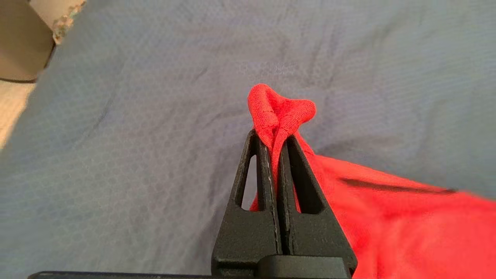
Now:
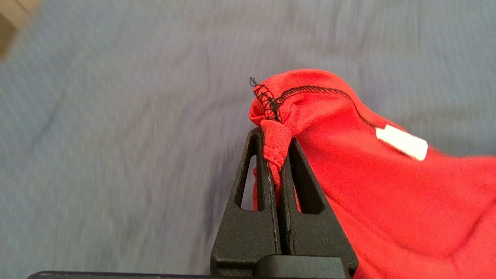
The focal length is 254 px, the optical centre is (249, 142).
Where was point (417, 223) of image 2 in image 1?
[338, 208]
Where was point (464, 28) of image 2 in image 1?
[404, 78]
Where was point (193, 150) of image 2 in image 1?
[203, 146]
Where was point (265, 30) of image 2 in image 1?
[262, 60]
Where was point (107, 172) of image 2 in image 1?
[145, 154]
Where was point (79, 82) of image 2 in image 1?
[124, 86]
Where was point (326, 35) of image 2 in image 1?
[306, 70]
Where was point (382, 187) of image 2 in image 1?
[321, 184]
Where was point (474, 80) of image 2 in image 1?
[401, 118]
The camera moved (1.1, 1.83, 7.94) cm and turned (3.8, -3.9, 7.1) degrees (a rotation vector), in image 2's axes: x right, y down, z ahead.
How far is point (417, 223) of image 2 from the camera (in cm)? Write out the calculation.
Match in image 1: (338, 208)
Lens distortion: small
Without the rotation = (338, 208) rotated by (-3.8, 3.9, -7.1) degrees = (369, 215)
Parallax in x = 369 − 417 = -48 px
Pixels from centre = 369 − 249 = 120 px
Depth = (focal length × move right − pixels from centre × move ahead) / parallax = (254 × 1.1 − 120 × 7.94) / (-48) = (279.4 − 952.8) / (-48) = -673.4 / (-48) = 14.0 cm
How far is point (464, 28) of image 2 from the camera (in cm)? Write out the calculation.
Match in image 1: (404, 78)
Lens distortion: small
Without the rotation = (404, 78) rotated by (-3.8, 3.9, -7.1) degrees = (417, 73)
Parallax in x = 417 − 464 = -47 px
Pixels from centre = 417 − 249 = 168 px
Depth = (focal length × move right − pixels from centre × move ahead) / parallax = (254 × 1.1 − 168 × 7.94) / (-47) = (279.4 − 1333.92) / (-47) = -1054.52 / (-47) = 22.4 cm
